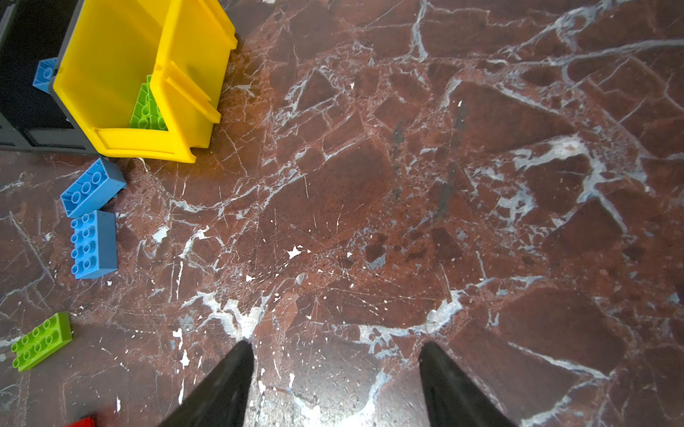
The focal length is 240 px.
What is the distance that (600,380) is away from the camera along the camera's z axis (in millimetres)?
161

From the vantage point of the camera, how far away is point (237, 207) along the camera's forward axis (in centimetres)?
24.8

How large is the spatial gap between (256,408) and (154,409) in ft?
0.350

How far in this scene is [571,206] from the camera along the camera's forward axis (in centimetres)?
18.3

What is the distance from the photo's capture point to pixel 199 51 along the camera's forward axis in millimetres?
238

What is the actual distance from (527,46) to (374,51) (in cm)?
13.5

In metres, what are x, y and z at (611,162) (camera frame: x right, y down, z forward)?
(0.212, -0.037, 0.183)

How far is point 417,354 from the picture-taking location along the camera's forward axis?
0.187 meters

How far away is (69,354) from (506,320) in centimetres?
42.9

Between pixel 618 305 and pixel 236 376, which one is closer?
pixel 236 376

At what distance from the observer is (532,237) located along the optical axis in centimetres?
18.5

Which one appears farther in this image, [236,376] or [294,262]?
[294,262]

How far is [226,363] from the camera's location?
3.13 inches

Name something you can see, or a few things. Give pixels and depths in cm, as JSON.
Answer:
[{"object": "marble floor", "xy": [369, 185], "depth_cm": 22.2}]

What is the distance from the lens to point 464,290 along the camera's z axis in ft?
0.618

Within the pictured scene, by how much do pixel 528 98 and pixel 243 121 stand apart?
0.274 meters

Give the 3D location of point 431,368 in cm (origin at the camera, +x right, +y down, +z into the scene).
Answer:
(3.4, 5.0, 8.4)
